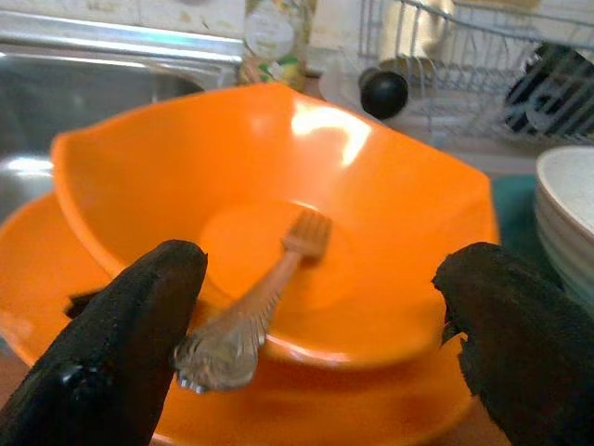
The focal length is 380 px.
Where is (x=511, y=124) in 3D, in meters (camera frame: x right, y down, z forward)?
(0.229, -0.102, 0.394)

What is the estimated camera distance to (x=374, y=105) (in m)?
0.367

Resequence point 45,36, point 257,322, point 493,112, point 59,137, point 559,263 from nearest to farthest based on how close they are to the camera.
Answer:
point 257,322
point 59,137
point 559,263
point 493,112
point 45,36

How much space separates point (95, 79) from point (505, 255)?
529 millimetres

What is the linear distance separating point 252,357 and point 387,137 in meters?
0.185

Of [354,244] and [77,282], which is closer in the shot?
[77,282]

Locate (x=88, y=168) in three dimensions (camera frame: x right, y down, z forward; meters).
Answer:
(-0.090, -0.022, 0.162)

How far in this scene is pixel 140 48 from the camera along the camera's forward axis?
50.8 centimetres

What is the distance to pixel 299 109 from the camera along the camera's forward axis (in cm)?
24.9

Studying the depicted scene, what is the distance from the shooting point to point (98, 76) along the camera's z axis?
1.554 feet

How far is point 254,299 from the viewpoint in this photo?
0.384ft

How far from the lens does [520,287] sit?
0.242 ft

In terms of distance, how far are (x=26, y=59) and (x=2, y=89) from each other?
1.94 inches

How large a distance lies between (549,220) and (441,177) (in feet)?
0.185

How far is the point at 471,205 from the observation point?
0.185m

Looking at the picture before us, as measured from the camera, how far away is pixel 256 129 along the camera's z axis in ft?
0.794

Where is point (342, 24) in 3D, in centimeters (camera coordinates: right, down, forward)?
(6.8, -28.5, 54.2)

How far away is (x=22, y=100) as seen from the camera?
1.560 ft

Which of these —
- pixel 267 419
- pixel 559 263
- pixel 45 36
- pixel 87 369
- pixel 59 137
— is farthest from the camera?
pixel 45 36

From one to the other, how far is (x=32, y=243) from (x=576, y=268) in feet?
0.858

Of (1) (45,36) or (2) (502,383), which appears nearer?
(2) (502,383)

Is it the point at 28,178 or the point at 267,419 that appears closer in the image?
the point at 267,419

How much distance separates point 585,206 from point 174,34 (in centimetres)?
52.6
